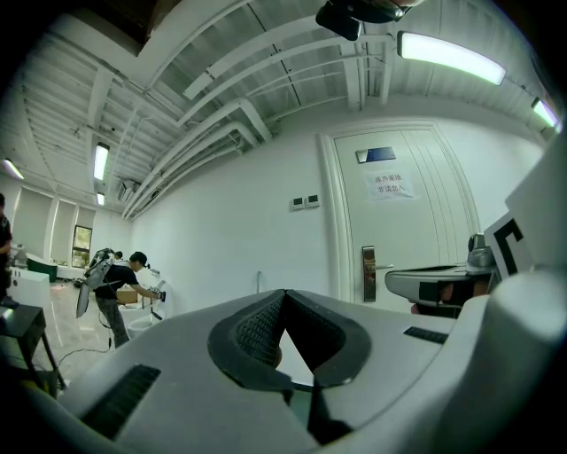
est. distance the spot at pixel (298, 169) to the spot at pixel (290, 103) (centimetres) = 89.4
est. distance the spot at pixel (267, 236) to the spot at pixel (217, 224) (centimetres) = 66.7
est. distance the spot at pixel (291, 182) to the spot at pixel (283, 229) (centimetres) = 41.1
